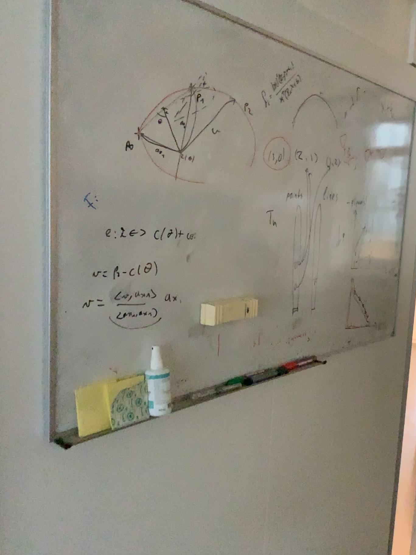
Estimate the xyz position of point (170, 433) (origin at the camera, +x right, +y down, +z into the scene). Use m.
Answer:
(-0.08, 0.32, 0.99)

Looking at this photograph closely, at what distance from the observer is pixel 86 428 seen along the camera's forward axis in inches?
31.6

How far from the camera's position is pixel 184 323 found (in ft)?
3.13

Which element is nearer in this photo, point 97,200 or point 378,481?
point 97,200

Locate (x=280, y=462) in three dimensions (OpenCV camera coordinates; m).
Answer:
(0.19, 0.48, 1.26)

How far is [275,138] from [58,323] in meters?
0.62

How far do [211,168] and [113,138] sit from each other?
228 mm

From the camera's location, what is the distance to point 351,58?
1.26 metres

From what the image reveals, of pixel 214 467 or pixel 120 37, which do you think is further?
pixel 214 467

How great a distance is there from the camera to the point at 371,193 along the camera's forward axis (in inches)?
55.3

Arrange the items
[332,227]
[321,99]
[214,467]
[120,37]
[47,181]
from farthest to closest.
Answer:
[332,227], [321,99], [214,467], [120,37], [47,181]

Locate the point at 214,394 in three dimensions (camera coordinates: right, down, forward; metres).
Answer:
(0.01, 0.24, 1.01)

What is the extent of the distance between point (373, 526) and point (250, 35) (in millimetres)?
1631

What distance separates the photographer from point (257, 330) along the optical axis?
1.11 m

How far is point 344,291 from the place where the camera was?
136 centimetres

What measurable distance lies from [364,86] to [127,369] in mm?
991

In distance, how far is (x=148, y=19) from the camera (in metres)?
0.80

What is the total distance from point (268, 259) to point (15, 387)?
0.60 meters

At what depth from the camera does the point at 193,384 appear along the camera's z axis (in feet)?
3.25

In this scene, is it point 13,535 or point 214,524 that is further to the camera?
point 214,524

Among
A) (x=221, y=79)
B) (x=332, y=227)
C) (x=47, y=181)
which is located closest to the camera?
(x=47, y=181)

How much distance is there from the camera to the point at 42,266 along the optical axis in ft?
2.44

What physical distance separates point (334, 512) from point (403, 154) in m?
1.12
